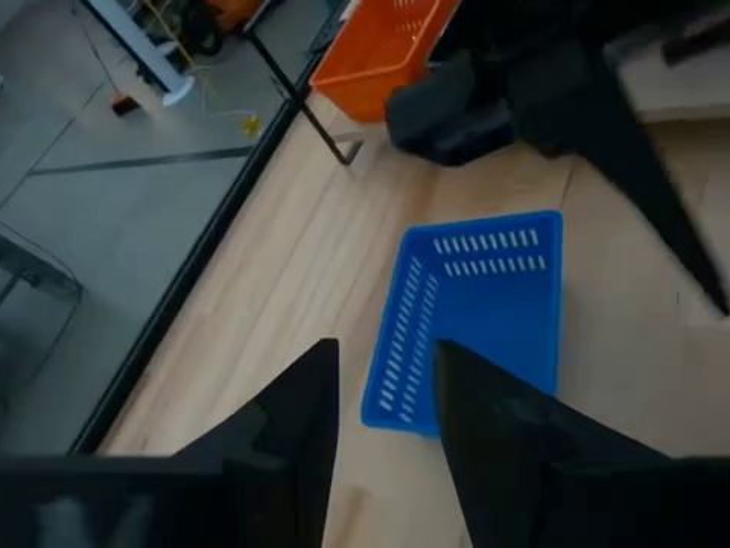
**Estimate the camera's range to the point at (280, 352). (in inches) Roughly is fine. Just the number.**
18

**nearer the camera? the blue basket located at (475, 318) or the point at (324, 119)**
blue basket located at (475, 318)

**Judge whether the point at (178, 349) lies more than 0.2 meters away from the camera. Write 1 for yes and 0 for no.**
1

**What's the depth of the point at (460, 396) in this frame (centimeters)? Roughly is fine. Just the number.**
9

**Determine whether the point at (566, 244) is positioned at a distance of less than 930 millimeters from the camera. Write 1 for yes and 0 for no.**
1

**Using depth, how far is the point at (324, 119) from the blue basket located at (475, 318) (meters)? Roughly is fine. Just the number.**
0.38

